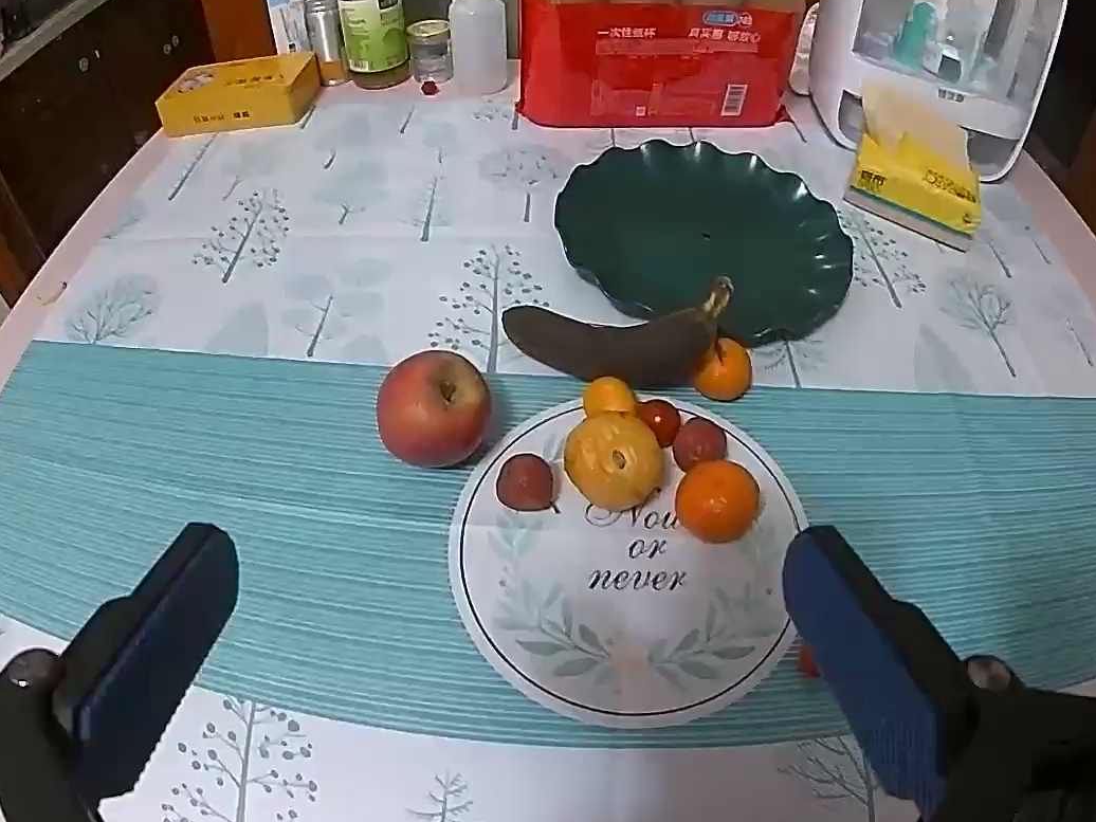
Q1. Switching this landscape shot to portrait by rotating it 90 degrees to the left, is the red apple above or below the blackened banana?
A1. Below.

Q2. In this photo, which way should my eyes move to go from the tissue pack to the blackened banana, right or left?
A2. Left.

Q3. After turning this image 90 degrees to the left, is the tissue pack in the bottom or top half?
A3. Top.

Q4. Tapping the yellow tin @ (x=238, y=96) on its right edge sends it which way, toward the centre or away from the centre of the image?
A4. Away from the centre.

